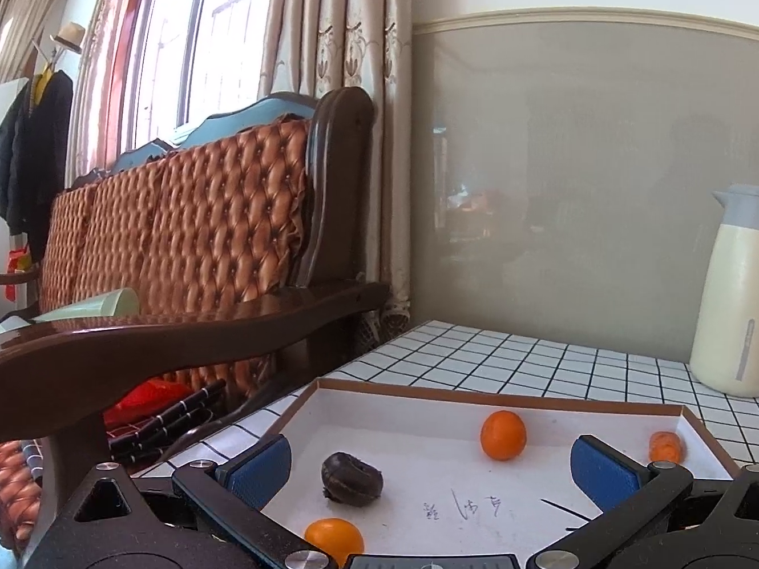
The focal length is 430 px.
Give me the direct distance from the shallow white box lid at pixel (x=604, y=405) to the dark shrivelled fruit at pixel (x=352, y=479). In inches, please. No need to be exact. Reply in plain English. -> A straight line from the shallow white box lid at pixel (x=604, y=405) to the dark shrivelled fruit at pixel (x=352, y=479) would be 8 in long.
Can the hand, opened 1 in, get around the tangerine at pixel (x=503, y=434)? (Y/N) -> N
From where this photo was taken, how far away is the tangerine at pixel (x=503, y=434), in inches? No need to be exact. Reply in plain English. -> The depth of the tangerine at pixel (x=503, y=434) is 13 in.
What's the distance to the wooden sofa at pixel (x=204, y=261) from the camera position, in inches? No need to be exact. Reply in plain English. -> The depth of the wooden sofa at pixel (x=204, y=261) is 27 in.
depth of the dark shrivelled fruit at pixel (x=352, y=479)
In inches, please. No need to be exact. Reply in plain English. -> Seen from the camera, the dark shrivelled fruit at pixel (x=352, y=479) lies at a depth of 10 in.
